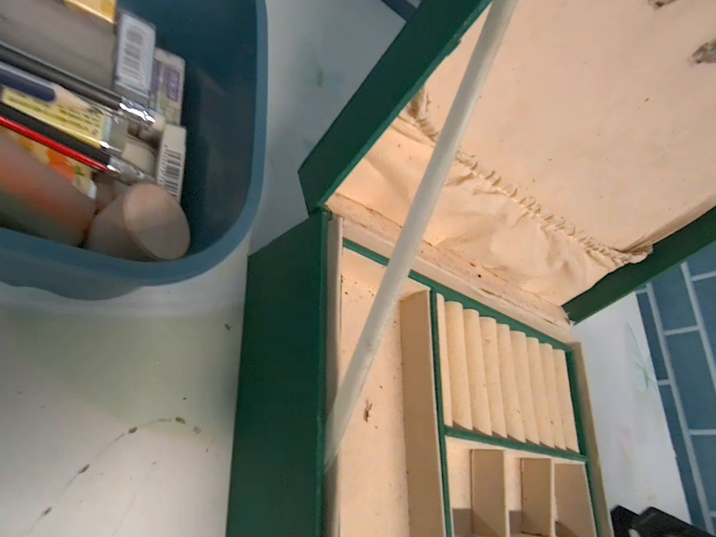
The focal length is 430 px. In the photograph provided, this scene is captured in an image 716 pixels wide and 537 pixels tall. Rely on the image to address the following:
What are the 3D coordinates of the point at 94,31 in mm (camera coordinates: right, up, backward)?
(-104, 88, -156)

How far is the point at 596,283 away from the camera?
311 millimetres

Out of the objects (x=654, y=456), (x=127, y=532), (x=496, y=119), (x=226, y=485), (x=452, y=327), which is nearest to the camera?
(x=127, y=532)

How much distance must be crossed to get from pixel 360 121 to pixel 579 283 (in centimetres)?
19.2

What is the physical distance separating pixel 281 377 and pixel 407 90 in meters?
0.107

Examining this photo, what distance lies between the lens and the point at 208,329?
190mm

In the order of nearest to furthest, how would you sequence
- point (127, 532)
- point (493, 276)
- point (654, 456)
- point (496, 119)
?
point (127, 532)
point (496, 119)
point (493, 276)
point (654, 456)

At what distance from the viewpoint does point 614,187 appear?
0.827 ft

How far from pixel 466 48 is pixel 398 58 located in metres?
0.023

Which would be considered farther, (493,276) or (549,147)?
(493,276)

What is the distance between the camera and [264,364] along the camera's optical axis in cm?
18.2

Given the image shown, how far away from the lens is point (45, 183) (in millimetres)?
128

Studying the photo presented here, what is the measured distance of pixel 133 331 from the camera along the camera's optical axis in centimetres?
16.3

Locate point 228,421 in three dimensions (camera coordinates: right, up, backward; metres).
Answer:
(-0.060, -0.066, -0.185)

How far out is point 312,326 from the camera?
0.164m

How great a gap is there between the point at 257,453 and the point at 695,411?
690mm

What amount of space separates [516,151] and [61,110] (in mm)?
192

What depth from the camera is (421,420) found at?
20.7 cm

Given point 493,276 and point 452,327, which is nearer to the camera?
point 452,327

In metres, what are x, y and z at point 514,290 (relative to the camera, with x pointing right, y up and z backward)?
(0.085, -0.014, -0.281)

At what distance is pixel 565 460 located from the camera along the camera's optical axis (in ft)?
0.906
